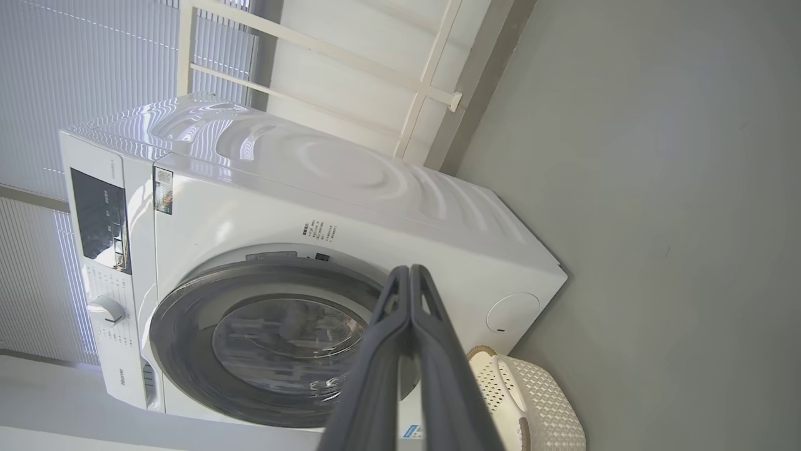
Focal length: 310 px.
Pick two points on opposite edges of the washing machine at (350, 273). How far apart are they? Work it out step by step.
Physical size ≈ 75.0 cm
Endpoints: (75, 243), (552, 295)
Size in pixels = √((552 − 75)² + (295 − 243)²) = 480 px
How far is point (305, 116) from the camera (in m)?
1.146
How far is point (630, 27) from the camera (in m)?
0.563
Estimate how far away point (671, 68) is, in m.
0.463
